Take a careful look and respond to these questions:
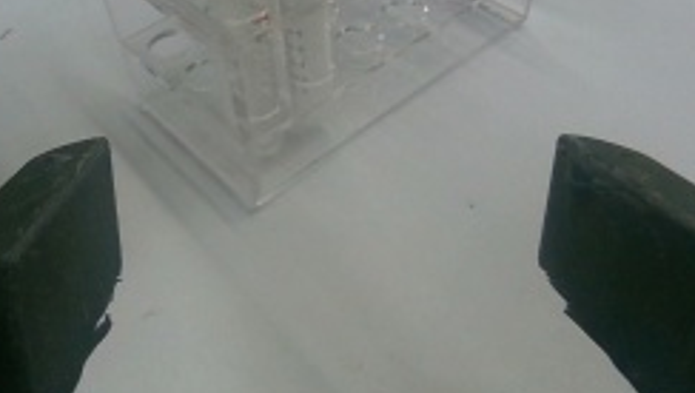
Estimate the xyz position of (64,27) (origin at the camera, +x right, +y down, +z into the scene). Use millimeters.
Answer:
(-138, -82, 287)

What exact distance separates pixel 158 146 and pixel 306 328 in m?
0.098

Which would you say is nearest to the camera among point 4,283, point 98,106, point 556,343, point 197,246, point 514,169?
point 4,283

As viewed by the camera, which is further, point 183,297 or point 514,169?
point 514,169

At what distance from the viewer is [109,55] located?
0.894 ft

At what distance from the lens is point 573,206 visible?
9.6cm

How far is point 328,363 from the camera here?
0.596ft

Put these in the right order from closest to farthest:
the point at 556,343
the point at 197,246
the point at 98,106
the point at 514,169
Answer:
the point at 556,343 → the point at 197,246 → the point at 514,169 → the point at 98,106

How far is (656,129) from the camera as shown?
240 mm

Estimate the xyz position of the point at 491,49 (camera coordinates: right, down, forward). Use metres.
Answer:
(0.061, -0.063, 0.270)

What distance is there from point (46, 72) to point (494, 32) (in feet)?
0.655

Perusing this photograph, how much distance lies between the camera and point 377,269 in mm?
202

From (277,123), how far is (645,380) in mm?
138

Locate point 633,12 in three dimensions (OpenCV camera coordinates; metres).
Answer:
(0.126, -0.082, 0.285)

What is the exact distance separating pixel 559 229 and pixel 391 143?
0.461 ft

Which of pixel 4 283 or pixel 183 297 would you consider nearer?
pixel 4 283

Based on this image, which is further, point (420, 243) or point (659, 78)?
point (659, 78)

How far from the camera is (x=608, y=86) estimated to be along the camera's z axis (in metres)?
0.255

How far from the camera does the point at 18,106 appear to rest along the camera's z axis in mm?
251

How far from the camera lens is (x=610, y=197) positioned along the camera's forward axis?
0.291 ft

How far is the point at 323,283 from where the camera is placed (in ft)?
0.651

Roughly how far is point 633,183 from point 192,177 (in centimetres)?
16.9

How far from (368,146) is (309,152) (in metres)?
0.023
